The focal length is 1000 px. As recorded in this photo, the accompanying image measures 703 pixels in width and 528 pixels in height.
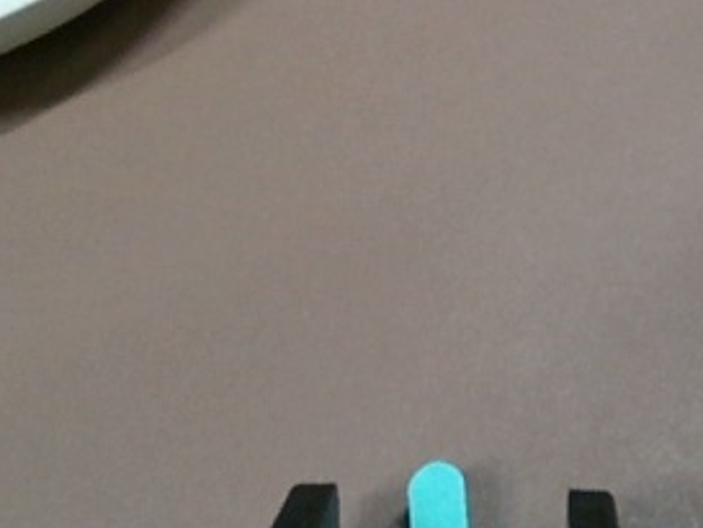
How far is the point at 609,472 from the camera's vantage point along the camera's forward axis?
169 mm

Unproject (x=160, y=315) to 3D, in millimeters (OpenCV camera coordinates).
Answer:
(-35, 9, 197)

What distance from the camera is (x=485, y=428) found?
0.176 metres

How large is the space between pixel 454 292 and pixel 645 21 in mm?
81

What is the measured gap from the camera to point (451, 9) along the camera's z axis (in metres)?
0.226

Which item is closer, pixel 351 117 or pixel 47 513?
pixel 47 513

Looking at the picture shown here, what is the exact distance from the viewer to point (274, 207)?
0.674 ft

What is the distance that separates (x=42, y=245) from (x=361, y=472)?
80 millimetres

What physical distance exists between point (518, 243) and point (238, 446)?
0.210 ft

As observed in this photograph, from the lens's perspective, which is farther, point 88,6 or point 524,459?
point 88,6

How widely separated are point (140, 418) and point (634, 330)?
9.0 cm

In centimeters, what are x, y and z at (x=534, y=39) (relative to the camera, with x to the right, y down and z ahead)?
(4.1, -5.0, 21.8)

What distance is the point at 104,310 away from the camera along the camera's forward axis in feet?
0.653

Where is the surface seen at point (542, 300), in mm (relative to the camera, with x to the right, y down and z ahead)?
(36, 7, 187)

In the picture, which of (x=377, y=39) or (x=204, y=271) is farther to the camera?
(x=377, y=39)

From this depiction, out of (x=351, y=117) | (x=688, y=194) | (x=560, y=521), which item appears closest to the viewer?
(x=560, y=521)

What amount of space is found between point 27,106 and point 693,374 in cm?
15.1

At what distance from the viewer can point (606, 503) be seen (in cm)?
15.4

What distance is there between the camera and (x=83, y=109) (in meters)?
0.225

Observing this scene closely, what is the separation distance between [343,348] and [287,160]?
45 millimetres

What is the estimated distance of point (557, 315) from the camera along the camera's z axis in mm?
185

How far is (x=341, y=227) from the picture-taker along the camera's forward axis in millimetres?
201

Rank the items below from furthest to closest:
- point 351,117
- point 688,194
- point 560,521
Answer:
point 351,117 → point 688,194 → point 560,521
